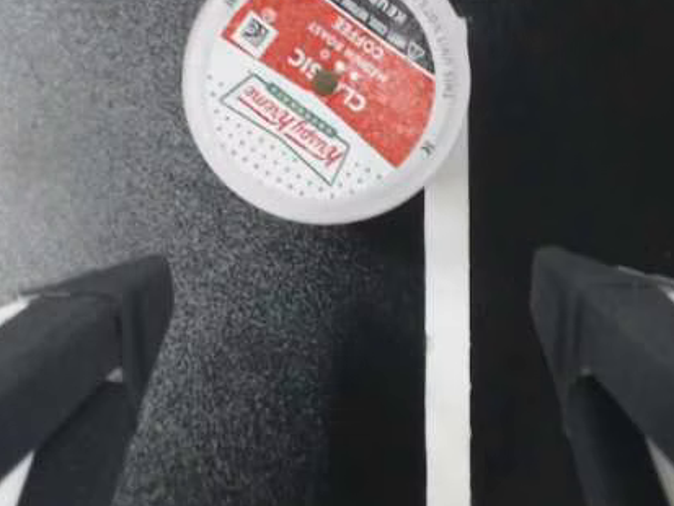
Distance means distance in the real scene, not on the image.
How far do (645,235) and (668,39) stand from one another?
42 mm

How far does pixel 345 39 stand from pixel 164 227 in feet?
0.202

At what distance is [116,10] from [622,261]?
120mm

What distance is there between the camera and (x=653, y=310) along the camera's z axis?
3.68 inches

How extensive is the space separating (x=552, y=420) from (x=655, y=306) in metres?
0.125

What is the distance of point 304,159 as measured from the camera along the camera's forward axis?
0.181m

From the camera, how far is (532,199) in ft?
0.717

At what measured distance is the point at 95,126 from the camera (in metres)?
0.223

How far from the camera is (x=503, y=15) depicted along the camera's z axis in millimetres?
222

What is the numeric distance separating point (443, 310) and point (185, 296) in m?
0.054

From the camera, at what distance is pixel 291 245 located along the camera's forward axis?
0.720 feet

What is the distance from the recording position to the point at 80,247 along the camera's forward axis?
0.723 feet

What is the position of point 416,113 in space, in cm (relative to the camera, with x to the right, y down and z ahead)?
(1.4, -2.4, 18.3)

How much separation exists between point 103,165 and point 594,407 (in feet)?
0.469

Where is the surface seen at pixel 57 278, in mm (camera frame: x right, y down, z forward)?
(-59, 5, 220)

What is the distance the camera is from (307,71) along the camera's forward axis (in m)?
0.185

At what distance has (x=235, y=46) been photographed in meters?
0.183

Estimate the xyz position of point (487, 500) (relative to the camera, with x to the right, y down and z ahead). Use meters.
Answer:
(0.031, 0.051, 0.214)
